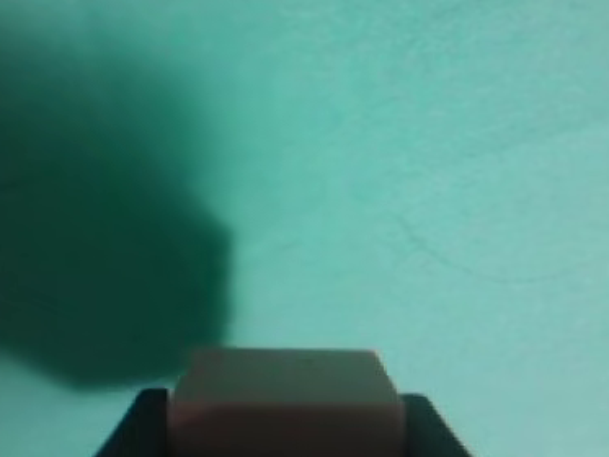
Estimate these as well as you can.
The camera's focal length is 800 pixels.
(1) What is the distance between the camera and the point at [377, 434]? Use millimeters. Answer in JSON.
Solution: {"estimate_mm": 104}
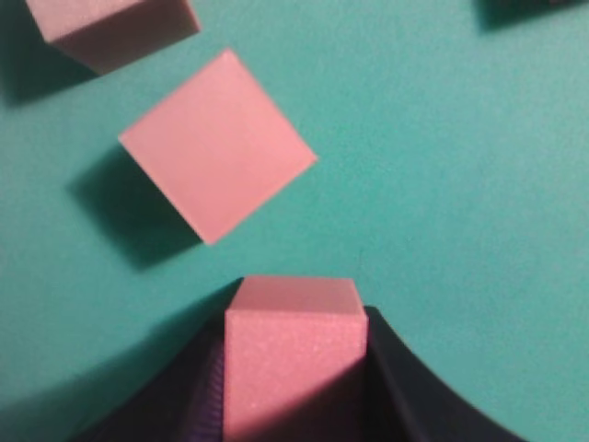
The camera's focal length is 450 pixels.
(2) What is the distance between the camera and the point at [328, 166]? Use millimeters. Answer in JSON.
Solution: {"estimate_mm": 126}
